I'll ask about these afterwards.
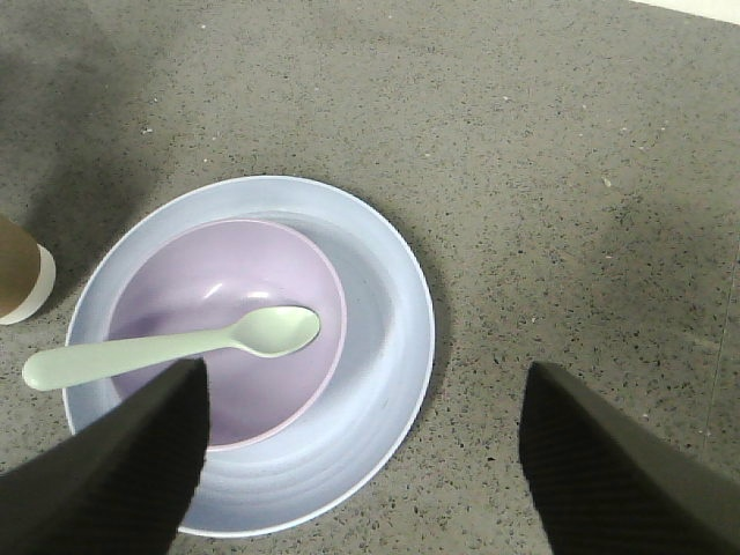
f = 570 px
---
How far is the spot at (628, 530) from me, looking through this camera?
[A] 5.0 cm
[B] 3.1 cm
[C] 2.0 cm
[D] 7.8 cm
[D] 7.8 cm
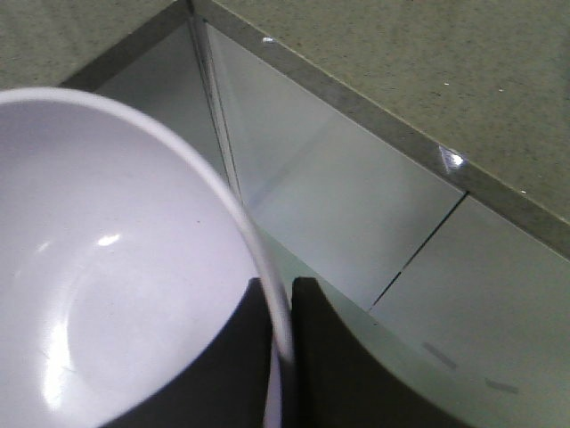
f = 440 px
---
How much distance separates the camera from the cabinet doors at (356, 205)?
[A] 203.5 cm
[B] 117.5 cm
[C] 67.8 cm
[C] 67.8 cm
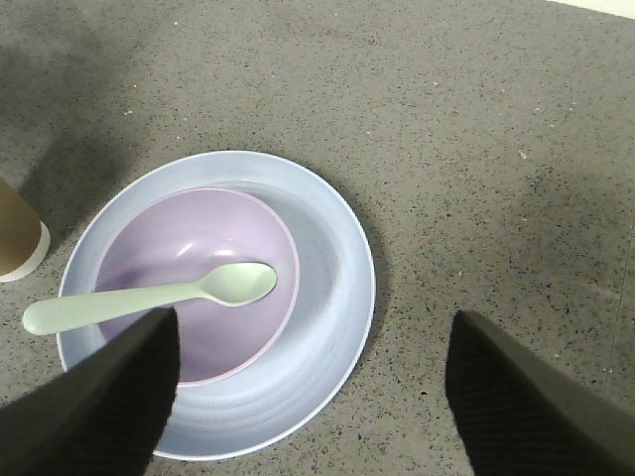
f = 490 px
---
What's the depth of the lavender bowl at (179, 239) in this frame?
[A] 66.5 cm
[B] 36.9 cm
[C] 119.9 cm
[B] 36.9 cm
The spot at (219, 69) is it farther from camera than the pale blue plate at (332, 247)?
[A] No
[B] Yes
[B] Yes
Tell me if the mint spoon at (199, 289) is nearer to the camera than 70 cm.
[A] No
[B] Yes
[B] Yes
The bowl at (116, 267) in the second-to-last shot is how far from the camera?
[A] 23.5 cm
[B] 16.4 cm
[B] 16.4 cm
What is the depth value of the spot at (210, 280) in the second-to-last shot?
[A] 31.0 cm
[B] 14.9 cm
[B] 14.9 cm
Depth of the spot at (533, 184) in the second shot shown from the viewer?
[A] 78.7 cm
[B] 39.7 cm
[B] 39.7 cm
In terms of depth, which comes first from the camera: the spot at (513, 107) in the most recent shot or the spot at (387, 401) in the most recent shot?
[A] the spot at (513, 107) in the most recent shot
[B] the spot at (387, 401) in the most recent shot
[B] the spot at (387, 401) in the most recent shot
